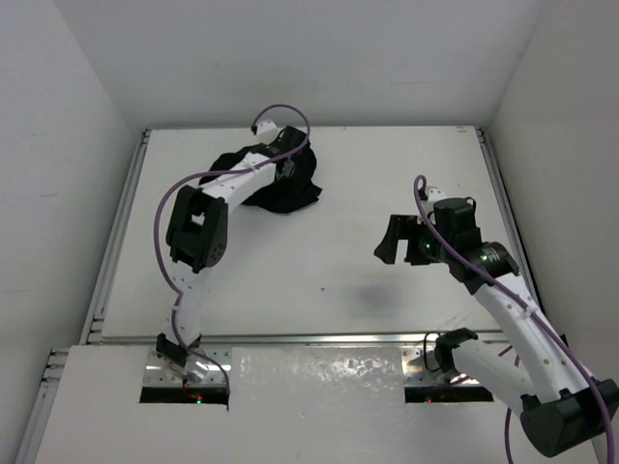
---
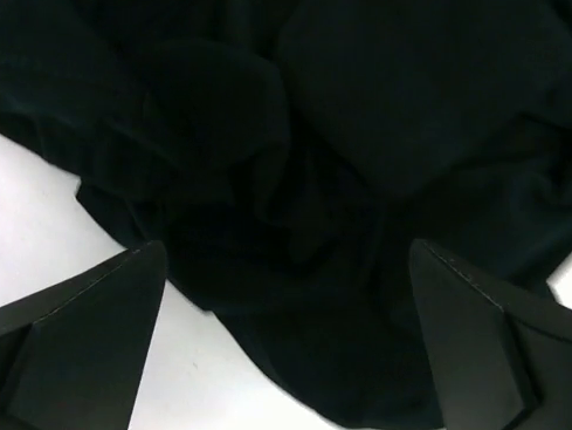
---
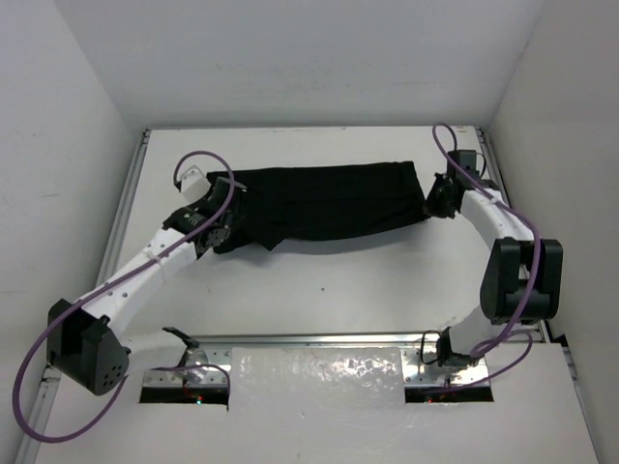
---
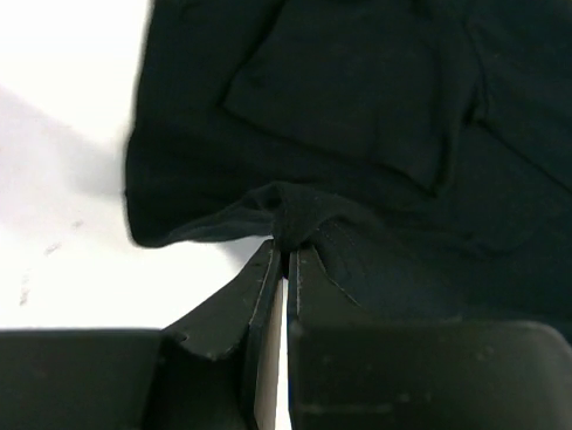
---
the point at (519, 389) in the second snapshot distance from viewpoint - 7.6 cm
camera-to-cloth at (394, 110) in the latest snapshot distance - 32.4 cm
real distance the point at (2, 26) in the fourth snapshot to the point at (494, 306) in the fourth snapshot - 39.1 cm
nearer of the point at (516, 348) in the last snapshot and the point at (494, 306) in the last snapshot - The point at (516, 348) in the last snapshot
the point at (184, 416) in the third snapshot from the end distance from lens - 24.4 cm
